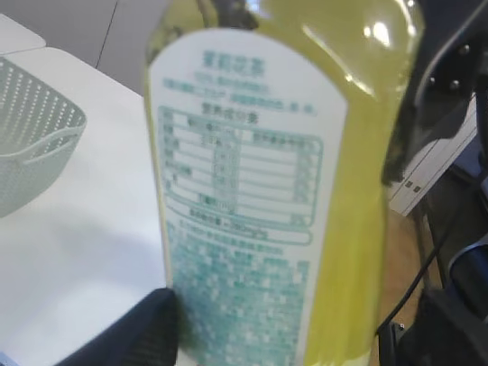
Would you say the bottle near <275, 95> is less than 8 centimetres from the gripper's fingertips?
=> Yes.
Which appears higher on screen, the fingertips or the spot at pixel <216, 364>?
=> The fingertips.
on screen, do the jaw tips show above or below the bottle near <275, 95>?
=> Below.
